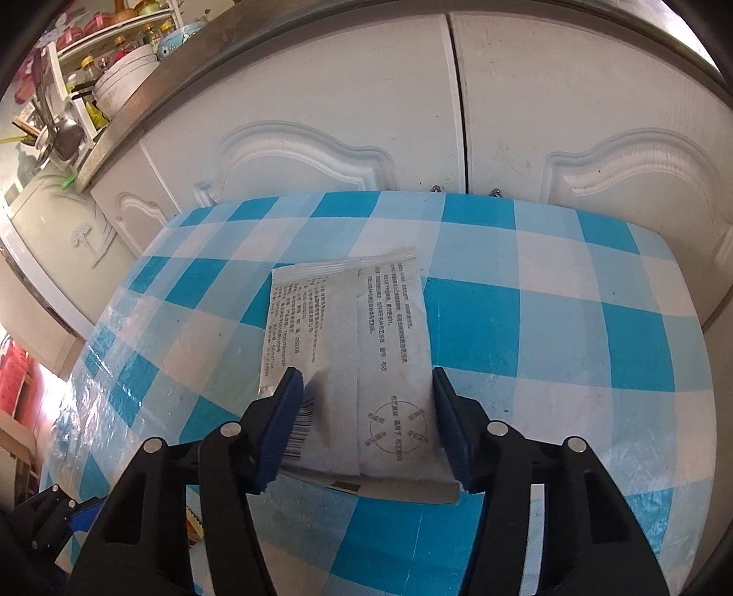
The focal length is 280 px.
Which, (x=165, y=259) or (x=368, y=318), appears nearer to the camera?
(x=368, y=318)

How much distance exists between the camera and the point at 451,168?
20.9cm

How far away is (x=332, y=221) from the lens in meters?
0.224

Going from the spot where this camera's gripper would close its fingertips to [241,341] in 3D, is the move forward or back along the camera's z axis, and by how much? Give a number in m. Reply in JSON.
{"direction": "forward", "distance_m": 0.037}

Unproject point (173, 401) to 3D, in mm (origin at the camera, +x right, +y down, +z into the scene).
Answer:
(-130, 65, 146)

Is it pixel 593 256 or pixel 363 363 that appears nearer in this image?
pixel 363 363

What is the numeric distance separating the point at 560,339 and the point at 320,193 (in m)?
0.237

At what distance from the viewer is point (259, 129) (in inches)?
8.82

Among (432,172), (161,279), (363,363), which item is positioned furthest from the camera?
(161,279)

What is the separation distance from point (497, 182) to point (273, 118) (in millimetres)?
209

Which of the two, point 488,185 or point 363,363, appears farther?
point 488,185

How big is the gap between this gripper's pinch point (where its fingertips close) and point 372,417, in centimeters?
3.2

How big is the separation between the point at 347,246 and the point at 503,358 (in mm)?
129

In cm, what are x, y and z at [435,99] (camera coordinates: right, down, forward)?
(4.9, -15.1, 16.5)

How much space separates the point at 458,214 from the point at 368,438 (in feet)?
0.559

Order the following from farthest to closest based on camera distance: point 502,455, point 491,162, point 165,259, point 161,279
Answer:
point 165,259
point 161,279
point 491,162
point 502,455

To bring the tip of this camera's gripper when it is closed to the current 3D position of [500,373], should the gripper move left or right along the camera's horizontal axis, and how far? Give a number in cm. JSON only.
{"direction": "right", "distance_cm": 6.2}

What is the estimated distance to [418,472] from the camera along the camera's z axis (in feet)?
0.283

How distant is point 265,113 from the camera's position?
8.18 inches

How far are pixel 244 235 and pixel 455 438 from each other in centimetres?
24.5

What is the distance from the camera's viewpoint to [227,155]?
0.846ft

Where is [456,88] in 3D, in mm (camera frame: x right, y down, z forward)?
(63, -154, 152)

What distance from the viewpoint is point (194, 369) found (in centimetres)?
16.0

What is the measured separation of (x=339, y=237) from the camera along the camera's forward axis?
20.9cm

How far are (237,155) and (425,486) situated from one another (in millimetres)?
328

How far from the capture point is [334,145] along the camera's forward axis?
0.223 meters

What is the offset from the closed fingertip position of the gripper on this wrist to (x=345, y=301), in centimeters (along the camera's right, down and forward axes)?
(-1.3, -3.7, 1.3)
